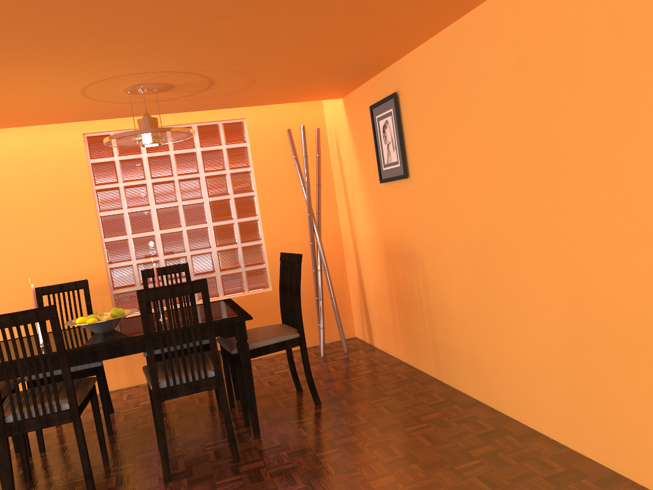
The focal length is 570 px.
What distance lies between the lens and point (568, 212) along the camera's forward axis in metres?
1.93

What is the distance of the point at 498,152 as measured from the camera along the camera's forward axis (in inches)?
88.5

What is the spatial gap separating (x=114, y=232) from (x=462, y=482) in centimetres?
278

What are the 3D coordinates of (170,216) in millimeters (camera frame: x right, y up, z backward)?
(-1075, 196, -3901)

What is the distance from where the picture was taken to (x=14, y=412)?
85.8 inches

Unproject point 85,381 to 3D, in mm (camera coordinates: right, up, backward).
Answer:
(-1069, -604, -2511)

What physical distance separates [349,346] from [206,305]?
1.89 meters

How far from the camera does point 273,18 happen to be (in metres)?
2.02

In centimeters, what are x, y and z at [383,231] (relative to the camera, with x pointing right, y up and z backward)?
(35, 8, -348)

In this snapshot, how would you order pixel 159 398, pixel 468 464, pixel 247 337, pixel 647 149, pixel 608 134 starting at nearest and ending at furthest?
pixel 647 149 → pixel 608 134 → pixel 468 464 → pixel 159 398 → pixel 247 337

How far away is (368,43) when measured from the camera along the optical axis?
253cm

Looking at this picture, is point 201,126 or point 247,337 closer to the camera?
point 247,337

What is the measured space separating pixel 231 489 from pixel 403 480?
2.17ft

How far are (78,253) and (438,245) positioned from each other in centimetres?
236

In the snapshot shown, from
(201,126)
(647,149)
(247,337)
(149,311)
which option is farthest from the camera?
(201,126)

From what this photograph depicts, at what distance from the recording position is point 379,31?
237 centimetres

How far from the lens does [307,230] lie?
4.18 m

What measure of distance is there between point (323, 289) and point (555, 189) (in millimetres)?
2453

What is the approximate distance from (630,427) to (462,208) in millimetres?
1124

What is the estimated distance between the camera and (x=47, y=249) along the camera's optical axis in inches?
144

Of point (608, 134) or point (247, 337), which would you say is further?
point (247, 337)

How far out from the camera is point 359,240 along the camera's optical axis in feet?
12.8

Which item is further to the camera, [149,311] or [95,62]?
[149,311]
